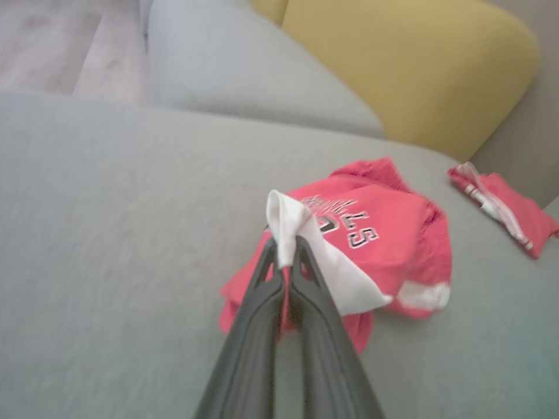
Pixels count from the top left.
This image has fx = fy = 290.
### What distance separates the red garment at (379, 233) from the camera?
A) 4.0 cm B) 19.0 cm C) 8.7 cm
B

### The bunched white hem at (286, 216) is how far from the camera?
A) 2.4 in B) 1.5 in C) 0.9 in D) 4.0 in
D

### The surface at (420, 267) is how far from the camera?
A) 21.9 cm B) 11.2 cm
A

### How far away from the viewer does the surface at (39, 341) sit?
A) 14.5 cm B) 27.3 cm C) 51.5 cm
A

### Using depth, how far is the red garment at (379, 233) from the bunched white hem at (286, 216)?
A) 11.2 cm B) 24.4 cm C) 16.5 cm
A

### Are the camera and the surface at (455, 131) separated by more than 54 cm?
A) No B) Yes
B

